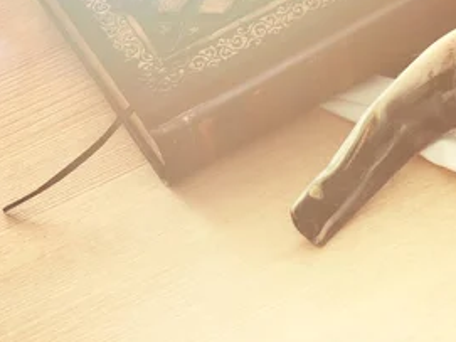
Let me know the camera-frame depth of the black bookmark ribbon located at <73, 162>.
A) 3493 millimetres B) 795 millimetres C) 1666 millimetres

B

